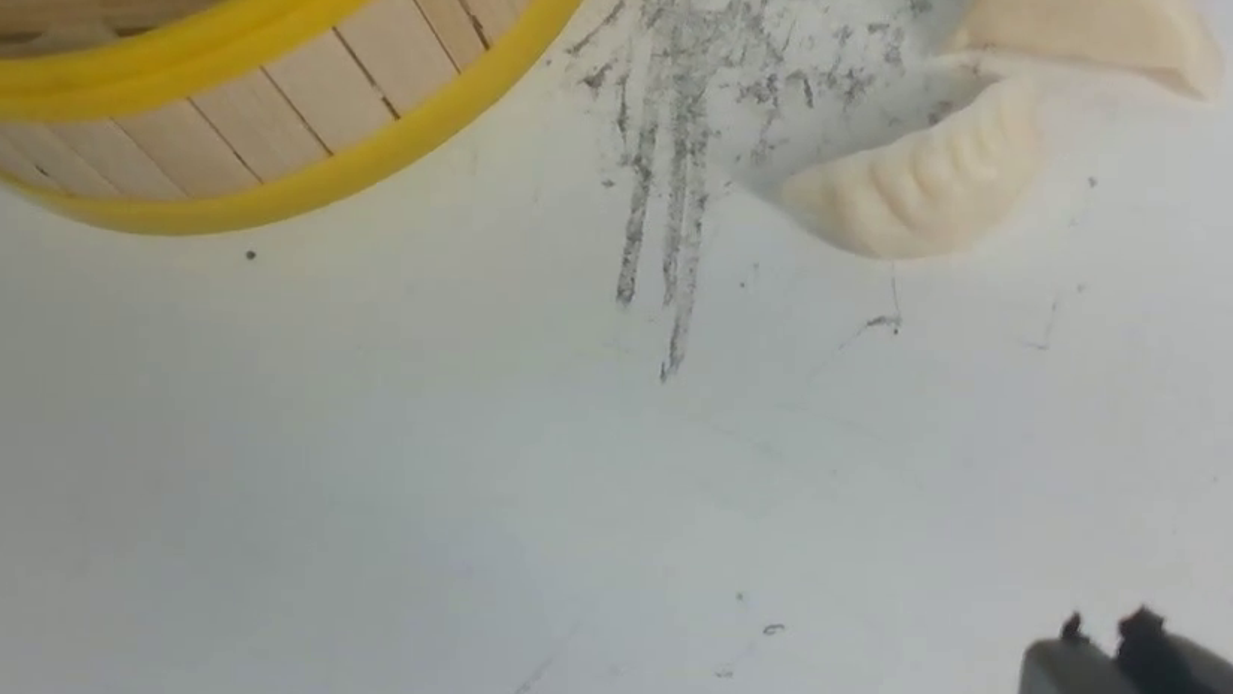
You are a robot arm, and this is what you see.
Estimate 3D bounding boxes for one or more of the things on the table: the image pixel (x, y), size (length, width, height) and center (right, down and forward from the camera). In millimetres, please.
- white dumpling: [937, 190], [52, 23, 27], [64, -33, 292] mm

